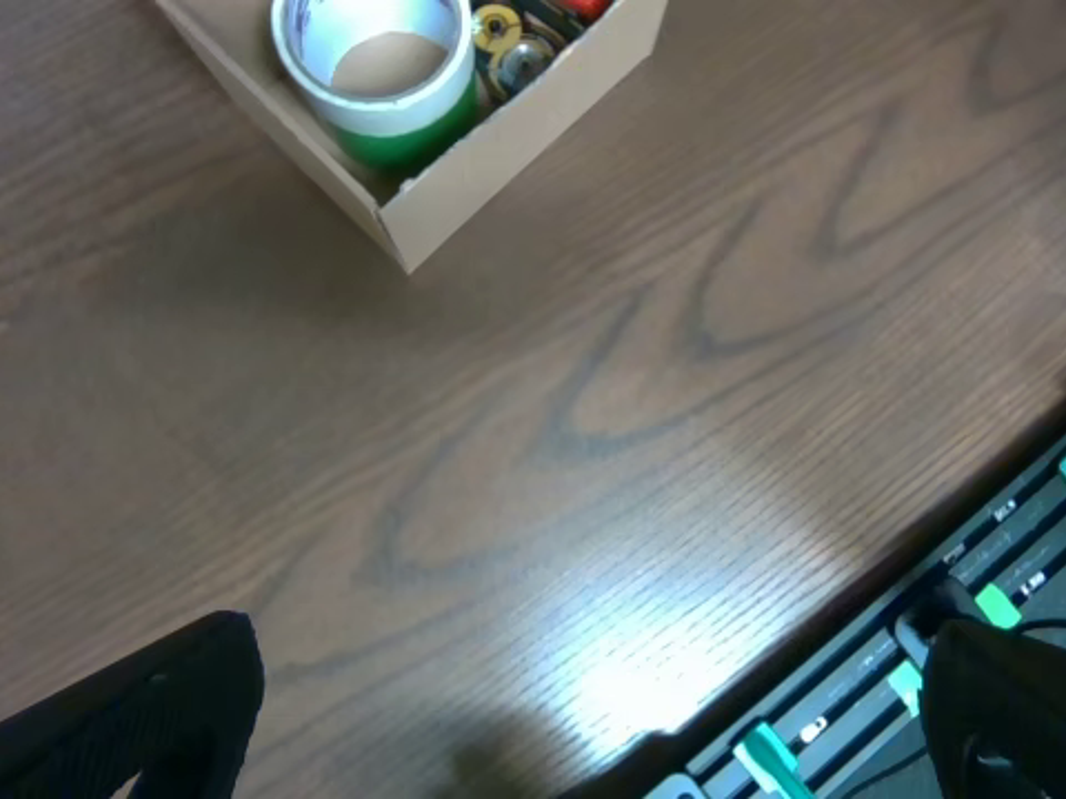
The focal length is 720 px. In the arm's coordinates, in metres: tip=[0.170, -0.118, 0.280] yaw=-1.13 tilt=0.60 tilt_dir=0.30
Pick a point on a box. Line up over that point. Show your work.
Box: at (411, 211)
Spot straight below the gripper: (530, 537)
Gap right in the image: about -0.057 m
Gap up in the image: about 0.146 m
Image right, in the arm's axes = (cos(yaw), sin(yaw)) = (cos(-1.13), sin(-1.13)) = (0.427, -0.904)
Image up, in the arm's axes = (-sin(yaw), cos(yaw)) = (0.904, 0.427)
Move = gap right * image right + gap up * image up = -0.057 * (0.427, -0.904) + 0.146 * (0.904, 0.427) = (0.108, 0.114) m
Target = tip + move = (0.170, -0.118) + (0.108, 0.114) = (0.278, -0.004) m
Distance to move = sqrt(0.108^2 + 0.114^2) = 0.157 m
Lined up before the move (within 0.02 m)? 0.157 >= 0.02, so no
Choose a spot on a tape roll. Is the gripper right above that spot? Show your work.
Tape roll: at (489, 41)
Spot straight below the gripper: (530, 537)
Gap right in the image: about -0.029 m
Gap up in the image: about 0.274 m
Image right, in the arm's axes = (cos(yaw), sin(yaw)) = (cos(-1.13), sin(-1.13)) = (0.427, -0.904)
Image up, in the arm's axes = (-sin(yaw), cos(yaw)) = (0.904, 0.427)
Move = gap right * image right + gap up * image up = -0.029 * (0.427, -0.904) + 0.274 * (0.904, 0.427) = (0.235, 0.143) m
Target = tip + move = (0.170, -0.118) + (0.235, 0.143) = (0.405, 0.025) m
Distance to move = sqrt(0.235^2 + 0.143^2) = 0.275 m
Lined up (within 0.02 m)? 0.275 >= 0.02, so no
